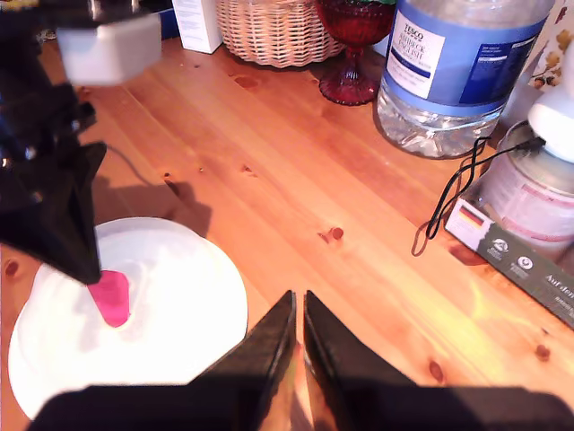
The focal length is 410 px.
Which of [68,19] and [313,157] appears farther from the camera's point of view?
[313,157]

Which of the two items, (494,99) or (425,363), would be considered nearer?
(425,363)

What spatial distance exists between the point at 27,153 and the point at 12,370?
0.227 m

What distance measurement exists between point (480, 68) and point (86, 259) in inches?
15.76

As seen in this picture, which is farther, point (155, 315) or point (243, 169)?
point (243, 169)

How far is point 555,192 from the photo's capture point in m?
0.339

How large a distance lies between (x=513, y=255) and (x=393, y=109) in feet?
0.736

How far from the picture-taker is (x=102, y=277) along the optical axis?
0.300 metres

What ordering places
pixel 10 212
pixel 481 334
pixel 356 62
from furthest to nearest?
pixel 356 62 → pixel 481 334 → pixel 10 212

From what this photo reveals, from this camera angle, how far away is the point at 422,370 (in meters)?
0.357

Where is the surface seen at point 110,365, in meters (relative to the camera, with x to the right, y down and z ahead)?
(-0.152, 0.127, 0.345)

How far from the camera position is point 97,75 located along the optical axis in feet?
0.603

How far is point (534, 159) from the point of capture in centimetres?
35.7

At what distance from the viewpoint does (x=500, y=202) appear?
0.385m

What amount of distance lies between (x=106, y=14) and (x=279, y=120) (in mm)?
407

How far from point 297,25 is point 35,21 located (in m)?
0.455

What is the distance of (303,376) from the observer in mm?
351

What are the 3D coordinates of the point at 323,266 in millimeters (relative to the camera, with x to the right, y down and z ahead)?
(32, 53, 423)

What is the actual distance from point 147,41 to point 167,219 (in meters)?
0.283

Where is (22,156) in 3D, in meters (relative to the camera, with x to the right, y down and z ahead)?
(-0.133, -0.029, 0.202)

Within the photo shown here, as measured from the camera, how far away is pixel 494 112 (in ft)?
1.560

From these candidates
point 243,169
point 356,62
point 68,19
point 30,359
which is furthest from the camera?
point 356,62

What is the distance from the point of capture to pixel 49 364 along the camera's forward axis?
337 millimetres
